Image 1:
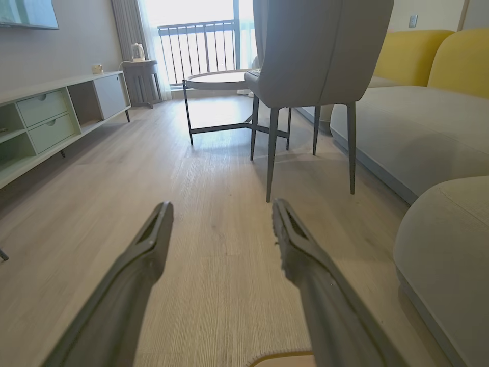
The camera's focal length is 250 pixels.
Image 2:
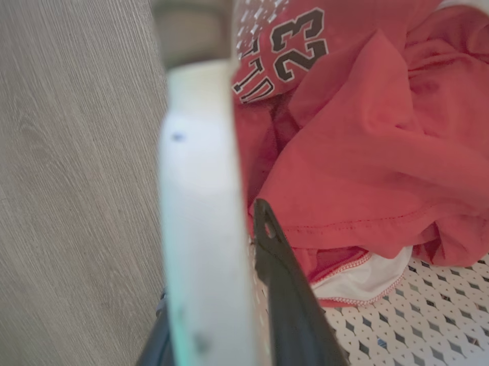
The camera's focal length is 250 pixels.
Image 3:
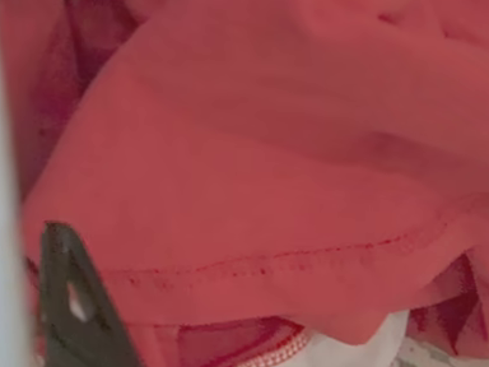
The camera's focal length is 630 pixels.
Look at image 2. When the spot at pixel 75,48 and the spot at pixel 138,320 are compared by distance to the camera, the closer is the spot at pixel 75,48.
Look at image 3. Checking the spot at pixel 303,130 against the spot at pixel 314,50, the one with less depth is the spot at pixel 314,50.
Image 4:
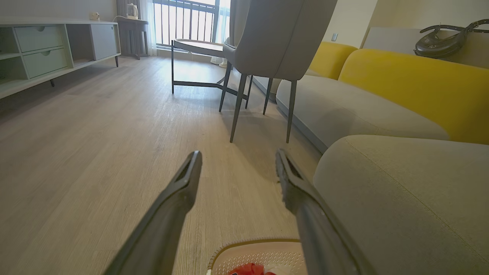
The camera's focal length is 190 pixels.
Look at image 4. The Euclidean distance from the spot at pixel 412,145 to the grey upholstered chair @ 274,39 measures 2.4 feet.
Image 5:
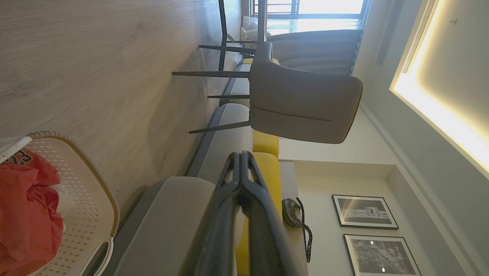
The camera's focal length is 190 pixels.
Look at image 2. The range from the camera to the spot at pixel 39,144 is 1.2 feet.
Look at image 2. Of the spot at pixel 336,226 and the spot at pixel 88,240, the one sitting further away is the spot at pixel 88,240.
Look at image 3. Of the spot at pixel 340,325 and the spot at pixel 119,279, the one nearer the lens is the spot at pixel 119,279.
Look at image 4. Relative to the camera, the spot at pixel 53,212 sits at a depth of 2.0 feet.
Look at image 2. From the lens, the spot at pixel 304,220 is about 0.4 feet away.
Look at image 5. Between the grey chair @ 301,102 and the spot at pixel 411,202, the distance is 8.3 feet.
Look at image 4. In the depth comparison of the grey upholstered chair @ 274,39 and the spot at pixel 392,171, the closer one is the spot at pixel 392,171.
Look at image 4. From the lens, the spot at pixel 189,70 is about 9.5 feet away.
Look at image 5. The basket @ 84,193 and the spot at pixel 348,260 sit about 8.4 feet from each other.
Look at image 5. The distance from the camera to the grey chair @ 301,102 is 3.3 feet.
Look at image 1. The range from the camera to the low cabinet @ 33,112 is 4.4 feet.
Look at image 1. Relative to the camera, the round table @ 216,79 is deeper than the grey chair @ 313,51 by 2.5 feet.
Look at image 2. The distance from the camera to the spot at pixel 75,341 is 1.4 feet.
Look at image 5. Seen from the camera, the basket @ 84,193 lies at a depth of 1.4 feet.
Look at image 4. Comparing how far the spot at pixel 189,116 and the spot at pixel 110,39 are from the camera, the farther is the spot at pixel 110,39.
